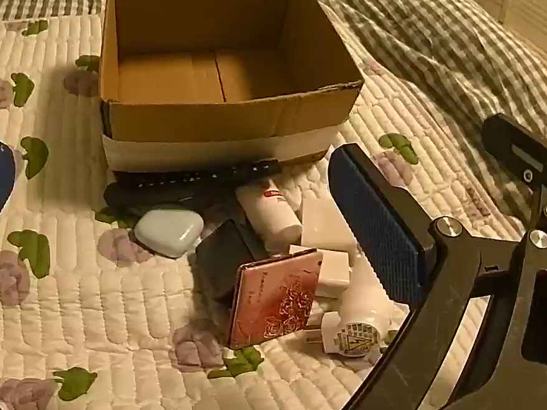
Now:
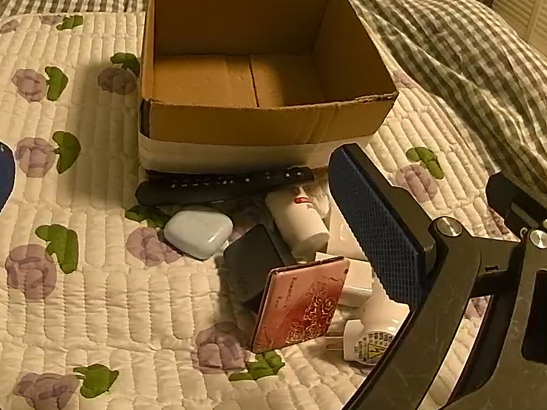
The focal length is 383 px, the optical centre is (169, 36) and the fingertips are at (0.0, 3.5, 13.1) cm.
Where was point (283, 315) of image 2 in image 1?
[257, 310]
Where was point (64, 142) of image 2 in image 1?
[32, 147]
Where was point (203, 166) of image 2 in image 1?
[170, 164]
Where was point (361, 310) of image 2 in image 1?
[339, 301]
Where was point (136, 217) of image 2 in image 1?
[106, 219]
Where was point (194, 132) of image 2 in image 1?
[159, 131]
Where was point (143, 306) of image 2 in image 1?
[117, 307]
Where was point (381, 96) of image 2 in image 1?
[346, 85]
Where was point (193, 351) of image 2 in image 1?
[171, 350]
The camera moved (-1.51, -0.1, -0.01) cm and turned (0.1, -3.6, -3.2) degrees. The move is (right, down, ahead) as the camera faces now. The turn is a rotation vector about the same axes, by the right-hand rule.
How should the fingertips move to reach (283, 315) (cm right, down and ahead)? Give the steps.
Same point in image 1: (257, 310)
Lens distortion: too large to triangulate
Depth ≈ 19.9 cm
Right of the camera ≈ 7.7 cm
Down from the camera ≈ 18.8 cm
Offset = (right, down, depth) - fingertips = (7.7, 18.8, 19.9) - (0.0, 3.5, 13.1) = (7.7, 15.3, 6.8) cm
Between the fingers? no
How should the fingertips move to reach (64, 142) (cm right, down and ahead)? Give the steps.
Same point in image 1: (32, 147)
Lens distortion: too large to triangulate
Depth ≈ 35.8 cm
Right of the camera ≈ -10.4 cm
Down from the camera ≈ 10.5 cm
Offset = (right, down, depth) - fingertips = (-10.4, 10.5, 35.8) - (0.0, 3.5, 13.1) = (-10.4, 7.0, 22.7) cm
Between the fingers? no
